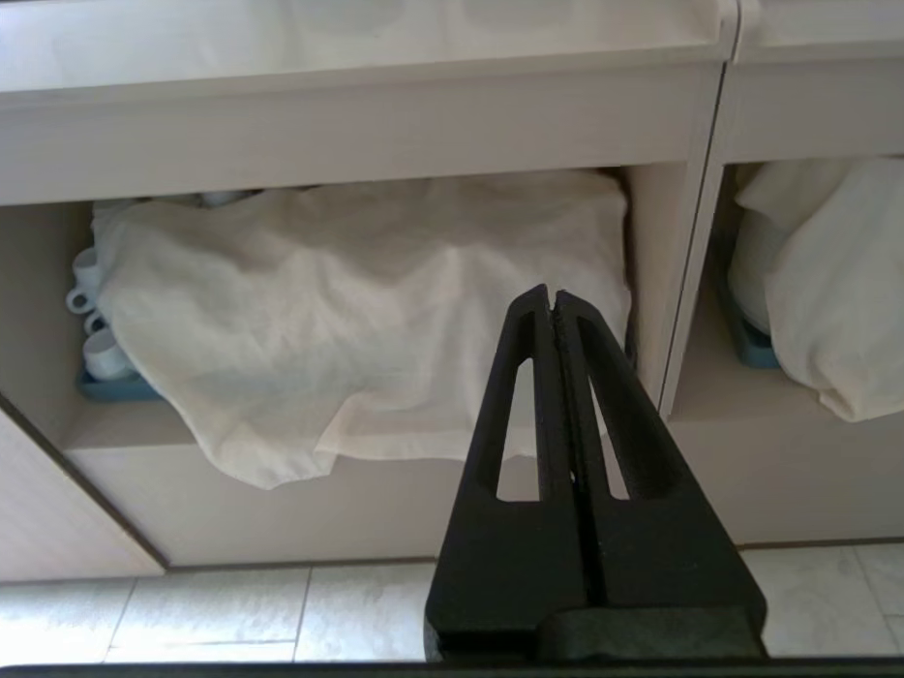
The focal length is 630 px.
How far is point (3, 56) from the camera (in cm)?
56.0
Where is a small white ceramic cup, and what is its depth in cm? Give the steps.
Location: (106, 361)
Opposite edges: (91, 336), (116, 378)
Span in pixels = sqrt((116 - 91)^2 + (378 - 336)^2) = 49 px
Physical span: about 7.0 cm
Distance = focal length * physical span / span in pixels = 630 * 7.0 / 49 = 90.0 cm
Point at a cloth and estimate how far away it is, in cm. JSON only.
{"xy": [305, 303], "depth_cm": 81.1}
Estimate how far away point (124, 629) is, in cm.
107.4
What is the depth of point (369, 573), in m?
1.110
